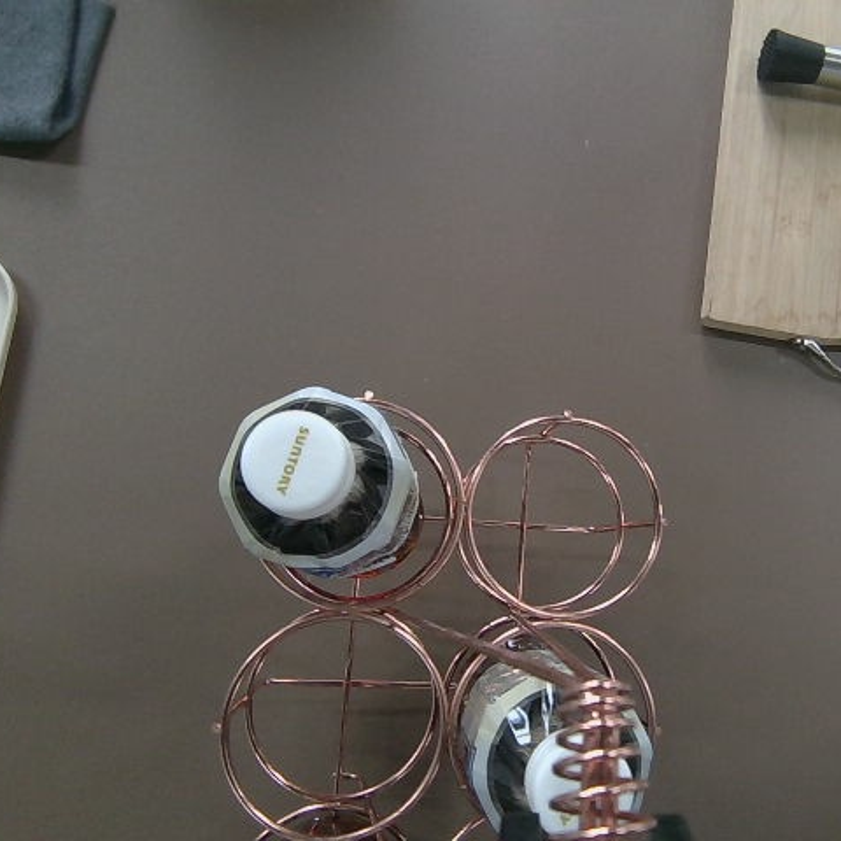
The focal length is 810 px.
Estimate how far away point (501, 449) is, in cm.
49.5
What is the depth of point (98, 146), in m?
0.50
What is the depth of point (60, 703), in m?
0.45
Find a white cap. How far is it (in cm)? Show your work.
Position in the image: (296, 459)
Opposite edges: (257, 424), (337, 504)
Span in the image = √((337 - 257)² + (504 - 424)²) = 113 px
True span ≈ 3.7 cm
Depth = focal length · true span / span in the image = 810 · 3.7 / 113 = 26.5 cm
